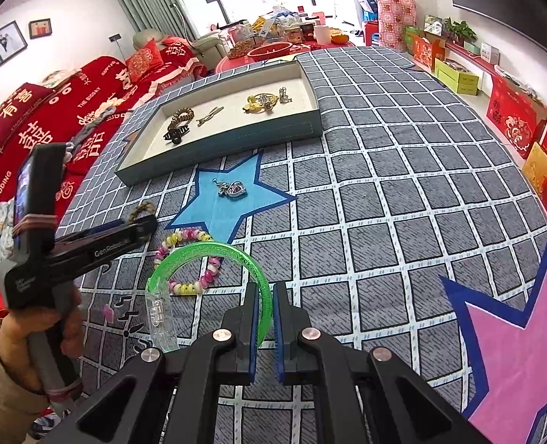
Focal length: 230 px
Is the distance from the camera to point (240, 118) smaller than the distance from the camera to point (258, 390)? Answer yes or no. No.
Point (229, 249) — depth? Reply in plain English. Approximately 12.9 centimetres.
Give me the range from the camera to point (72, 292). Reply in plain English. It's about 11.4 centimetres away.
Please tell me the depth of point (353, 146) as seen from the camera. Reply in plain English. Depth: 22.8 centimetres.
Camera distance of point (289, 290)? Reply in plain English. 16.0 centimetres or so.
